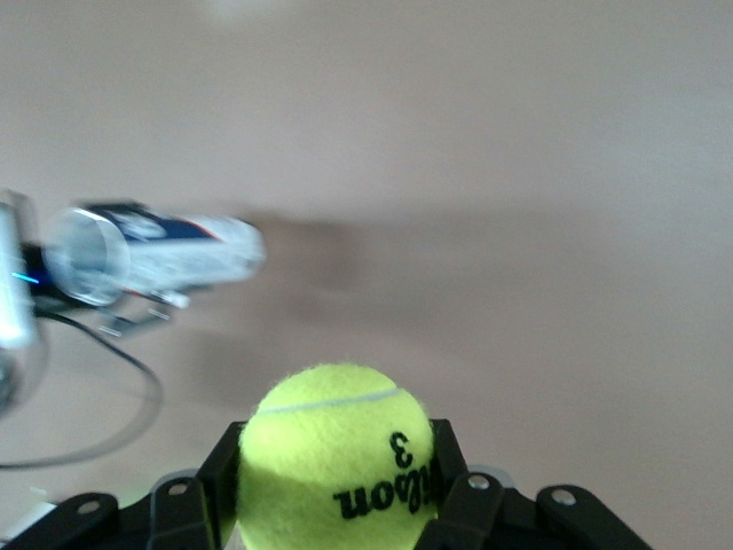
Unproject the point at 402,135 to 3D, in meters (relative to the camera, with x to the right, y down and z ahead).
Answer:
(0.033, -0.140, 0.438)

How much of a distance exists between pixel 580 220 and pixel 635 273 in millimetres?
63

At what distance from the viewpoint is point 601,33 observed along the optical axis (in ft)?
1.156

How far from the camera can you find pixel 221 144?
53.4cm

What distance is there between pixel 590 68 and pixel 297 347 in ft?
1.354

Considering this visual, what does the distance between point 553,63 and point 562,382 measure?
0.928 ft

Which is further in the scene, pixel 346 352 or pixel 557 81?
pixel 346 352

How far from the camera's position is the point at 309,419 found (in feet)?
0.378

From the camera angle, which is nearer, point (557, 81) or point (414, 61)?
point (557, 81)

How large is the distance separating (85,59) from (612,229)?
697mm

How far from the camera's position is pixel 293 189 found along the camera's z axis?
50.2 cm

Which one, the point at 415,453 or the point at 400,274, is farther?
the point at 400,274

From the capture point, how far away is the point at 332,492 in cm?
10.6

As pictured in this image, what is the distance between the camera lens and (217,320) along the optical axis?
1.924 feet

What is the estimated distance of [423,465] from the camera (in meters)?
0.118

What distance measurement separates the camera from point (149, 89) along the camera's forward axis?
569 millimetres

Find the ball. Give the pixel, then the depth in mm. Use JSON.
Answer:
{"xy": [336, 456], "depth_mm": 109}

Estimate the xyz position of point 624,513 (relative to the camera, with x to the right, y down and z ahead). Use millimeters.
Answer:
(238, 220, 408)
